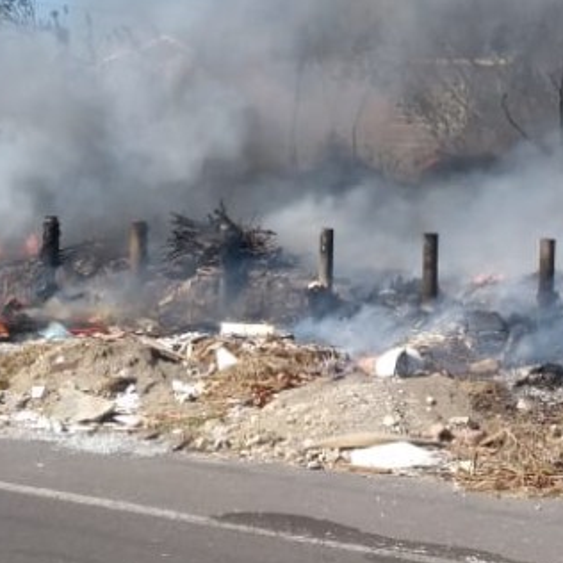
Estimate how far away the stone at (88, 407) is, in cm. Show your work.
Opposite edges: (55, 407), (114, 410)
Actual size ≈ 29.4 cm
Size in the image = √((114 - 55)² + (410 - 407)²) = 59 px
Focal length ≈ 1430 px
Distance = focal length × actual size / size in the image = 1430 × 29.4 / 59 = 712.6 cm
